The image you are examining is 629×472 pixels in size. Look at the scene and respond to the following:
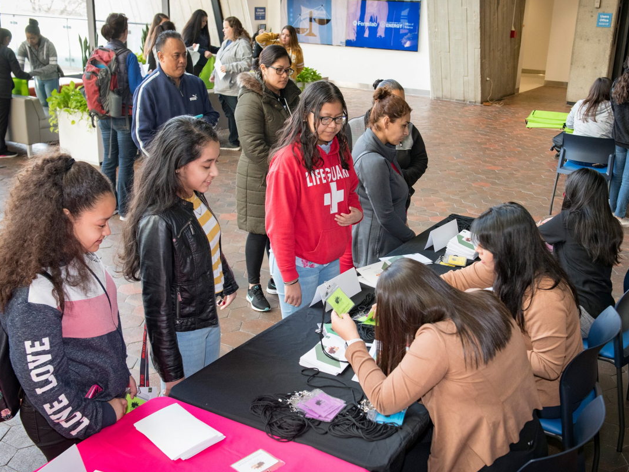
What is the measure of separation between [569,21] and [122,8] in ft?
37.5

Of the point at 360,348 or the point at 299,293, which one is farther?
the point at 299,293

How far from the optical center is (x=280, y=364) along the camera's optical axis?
86.0 inches

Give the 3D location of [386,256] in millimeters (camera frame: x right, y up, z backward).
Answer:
(404, -113, -3271)

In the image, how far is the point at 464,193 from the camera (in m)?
6.65

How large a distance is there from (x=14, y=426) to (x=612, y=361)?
2926 millimetres

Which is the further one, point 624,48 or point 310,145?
point 624,48

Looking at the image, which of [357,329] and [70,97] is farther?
[70,97]

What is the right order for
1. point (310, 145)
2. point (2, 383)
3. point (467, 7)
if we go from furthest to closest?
1. point (467, 7)
2. point (310, 145)
3. point (2, 383)

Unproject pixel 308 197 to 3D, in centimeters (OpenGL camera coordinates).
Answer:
(-3, 18, -271)

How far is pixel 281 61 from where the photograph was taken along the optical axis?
3.47m

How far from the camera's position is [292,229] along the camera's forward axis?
2673 mm

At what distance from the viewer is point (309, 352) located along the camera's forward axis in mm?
2253

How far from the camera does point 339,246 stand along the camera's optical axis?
9.55 feet

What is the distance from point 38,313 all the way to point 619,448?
259cm

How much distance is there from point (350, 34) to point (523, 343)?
12720mm

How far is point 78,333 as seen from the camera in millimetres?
1785

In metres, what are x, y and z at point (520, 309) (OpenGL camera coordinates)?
(0.80, -0.28, -2.23)

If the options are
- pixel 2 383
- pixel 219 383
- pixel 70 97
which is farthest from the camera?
pixel 70 97

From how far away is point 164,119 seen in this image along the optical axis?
421 centimetres

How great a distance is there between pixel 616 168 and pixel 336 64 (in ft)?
30.0

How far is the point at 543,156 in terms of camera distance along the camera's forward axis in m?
8.37

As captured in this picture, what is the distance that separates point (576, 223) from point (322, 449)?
73.7 inches
